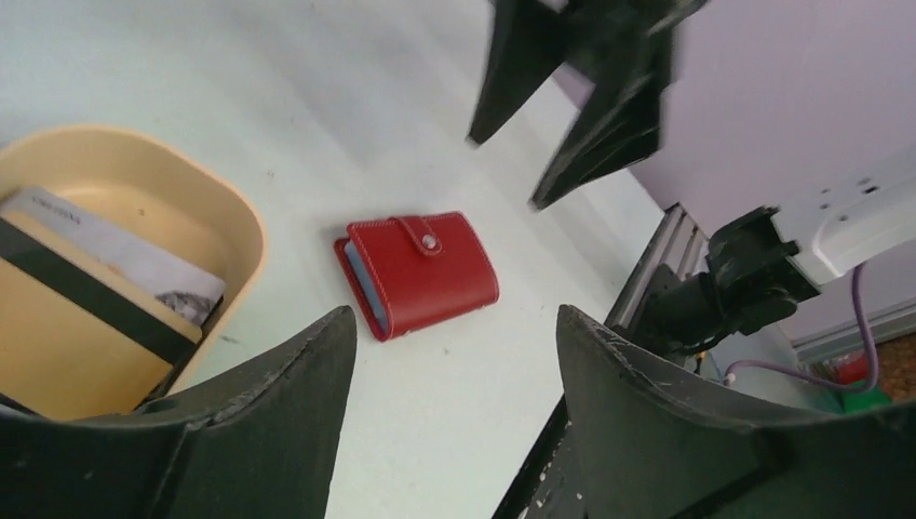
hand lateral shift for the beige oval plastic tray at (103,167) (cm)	left by 16.6
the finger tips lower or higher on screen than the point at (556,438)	higher
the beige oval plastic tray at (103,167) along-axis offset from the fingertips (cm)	9.1
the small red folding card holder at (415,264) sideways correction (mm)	left by 27
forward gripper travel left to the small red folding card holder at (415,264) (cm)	10.9
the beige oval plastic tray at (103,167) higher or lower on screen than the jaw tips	higher
